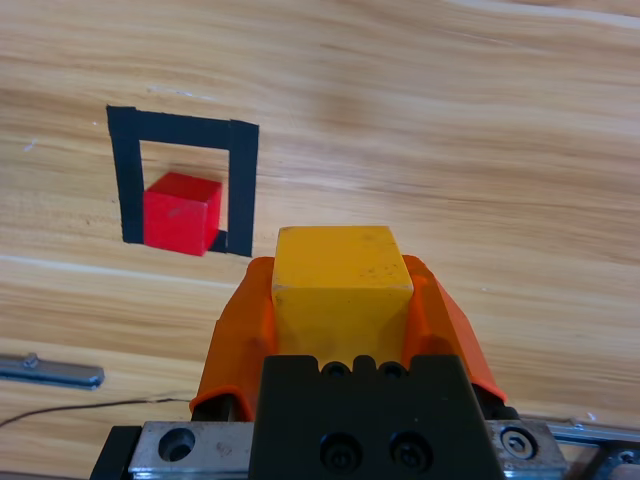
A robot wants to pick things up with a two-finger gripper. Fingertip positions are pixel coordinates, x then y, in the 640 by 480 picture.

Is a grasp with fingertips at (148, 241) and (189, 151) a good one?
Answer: Yes

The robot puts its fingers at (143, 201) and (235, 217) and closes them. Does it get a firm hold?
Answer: Yes

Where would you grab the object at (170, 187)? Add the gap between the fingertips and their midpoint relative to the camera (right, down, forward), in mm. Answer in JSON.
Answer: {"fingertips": [[187, 150], [190, 257]], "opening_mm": 82, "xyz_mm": [-93, -29, 279]}

